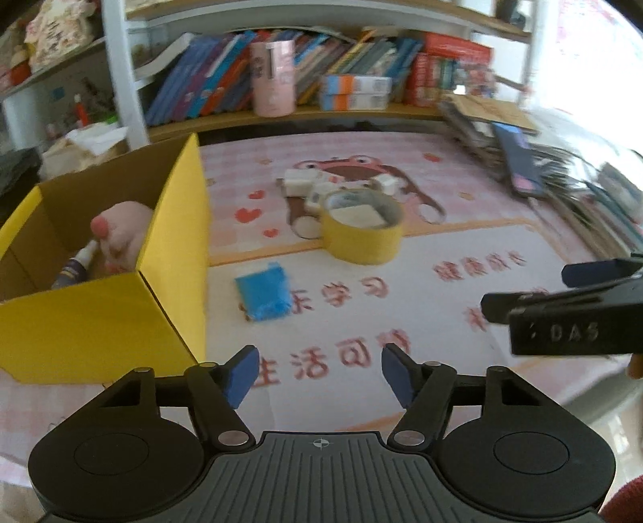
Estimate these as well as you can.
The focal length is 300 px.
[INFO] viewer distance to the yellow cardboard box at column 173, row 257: 7.3 in
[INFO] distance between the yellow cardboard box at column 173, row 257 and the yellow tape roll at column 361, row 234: 6.8 in
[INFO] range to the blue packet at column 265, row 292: 10.5 in
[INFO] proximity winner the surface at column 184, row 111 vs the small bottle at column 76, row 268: the small bottle at column 76, row 268
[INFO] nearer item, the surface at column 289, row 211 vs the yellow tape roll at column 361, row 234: the yellow tape roll at column 361, row 234
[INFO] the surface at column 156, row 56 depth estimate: 16.2 in
